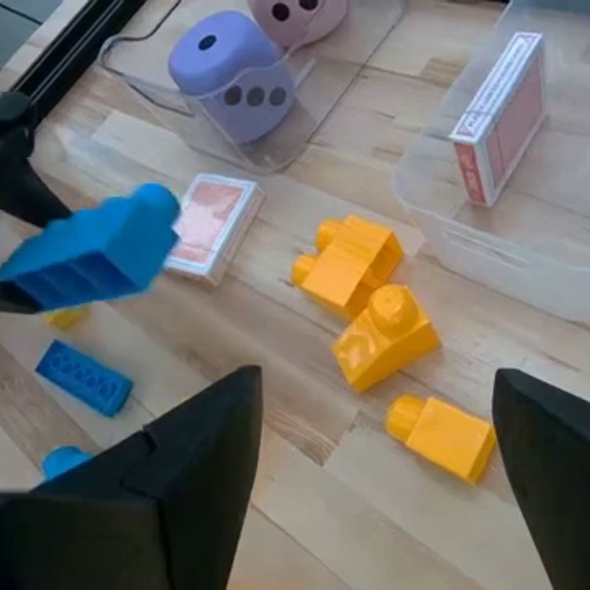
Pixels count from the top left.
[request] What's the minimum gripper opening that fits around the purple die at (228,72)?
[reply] To grasp the purple die at (228,72), the gripper must open about 10.5 cm.
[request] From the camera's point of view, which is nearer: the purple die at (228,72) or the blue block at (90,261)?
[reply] Of the two, the purple die at (228,72) and the blue block at (90,261), the one nearest the camera is the blue block.
